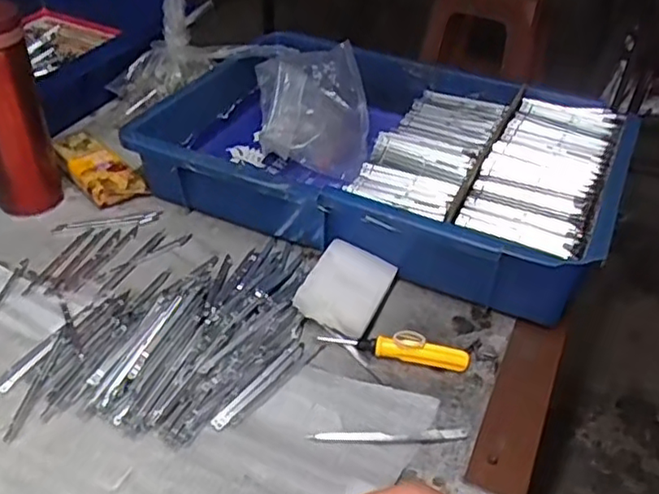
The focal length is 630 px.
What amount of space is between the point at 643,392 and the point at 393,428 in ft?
3.394

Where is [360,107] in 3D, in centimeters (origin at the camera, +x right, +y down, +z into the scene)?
(3.2, -14.6, 66.5)

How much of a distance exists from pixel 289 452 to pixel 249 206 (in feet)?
0.746

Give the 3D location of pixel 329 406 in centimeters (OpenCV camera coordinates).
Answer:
(0.0, 11.2, 44.3)

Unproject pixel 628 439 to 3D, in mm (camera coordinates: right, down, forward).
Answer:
(533, 342, 1128)

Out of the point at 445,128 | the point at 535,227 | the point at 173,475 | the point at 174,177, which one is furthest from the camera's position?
the point at 445,128

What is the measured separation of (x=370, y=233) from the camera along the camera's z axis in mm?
509

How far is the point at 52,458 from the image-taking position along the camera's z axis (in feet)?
1.327

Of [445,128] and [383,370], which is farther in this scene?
[445,128]

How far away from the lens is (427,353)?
1.531 ft

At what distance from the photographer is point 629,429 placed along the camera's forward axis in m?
1.143

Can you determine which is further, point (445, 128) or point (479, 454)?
point (445, 128)

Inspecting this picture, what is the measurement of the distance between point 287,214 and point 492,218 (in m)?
0.171

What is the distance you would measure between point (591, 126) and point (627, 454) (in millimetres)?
753

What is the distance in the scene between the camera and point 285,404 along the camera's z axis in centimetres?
44.3

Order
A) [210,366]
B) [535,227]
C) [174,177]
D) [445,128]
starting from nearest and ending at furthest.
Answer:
[210,366] → [535,227] → [174,177] → [445,128]

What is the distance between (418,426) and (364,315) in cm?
9.5

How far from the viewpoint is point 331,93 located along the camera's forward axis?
2.138ft

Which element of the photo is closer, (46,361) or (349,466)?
(349,466)

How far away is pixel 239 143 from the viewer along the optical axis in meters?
0.684

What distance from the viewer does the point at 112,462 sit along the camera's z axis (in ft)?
1.320

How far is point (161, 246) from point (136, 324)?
3.99 inches

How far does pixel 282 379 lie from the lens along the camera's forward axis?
45.7cm
